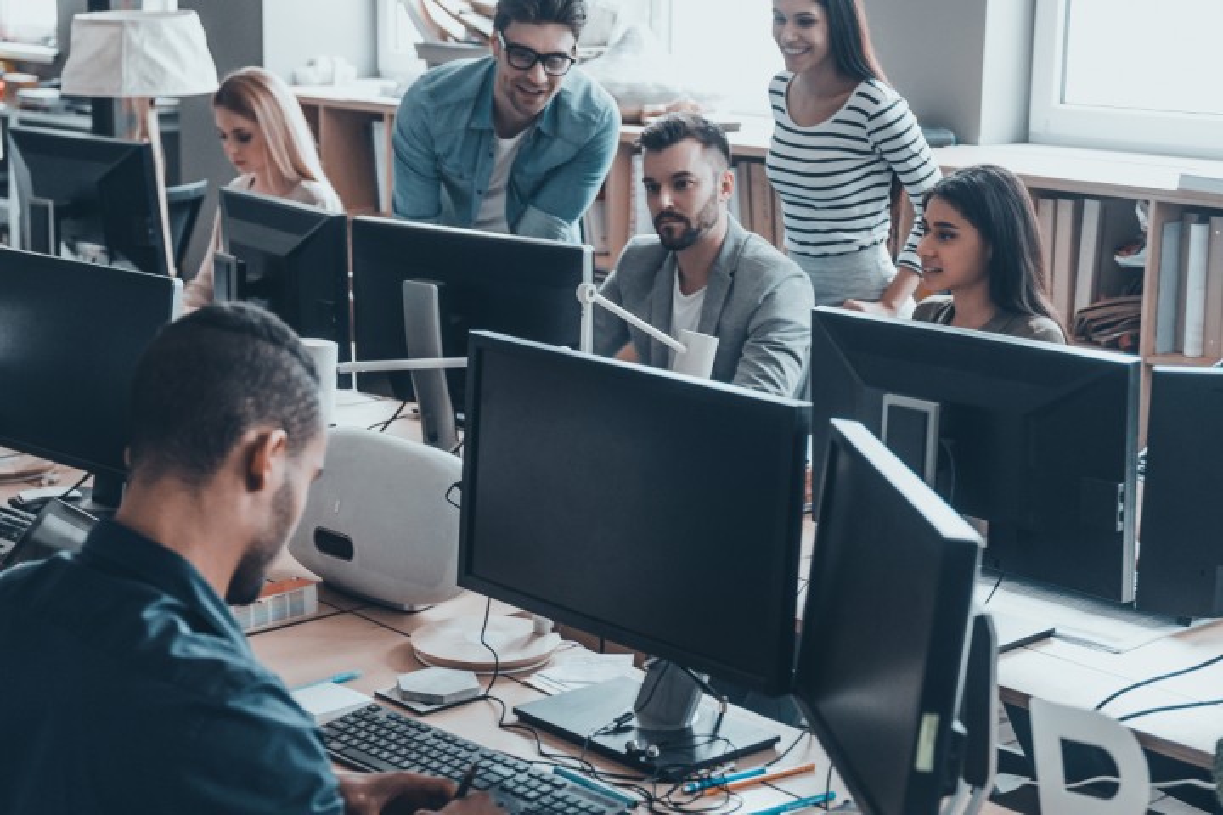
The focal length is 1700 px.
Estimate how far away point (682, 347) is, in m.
2.342
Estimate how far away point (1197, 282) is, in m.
3.551
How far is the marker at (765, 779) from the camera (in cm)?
189.2
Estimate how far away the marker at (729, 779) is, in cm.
188.5
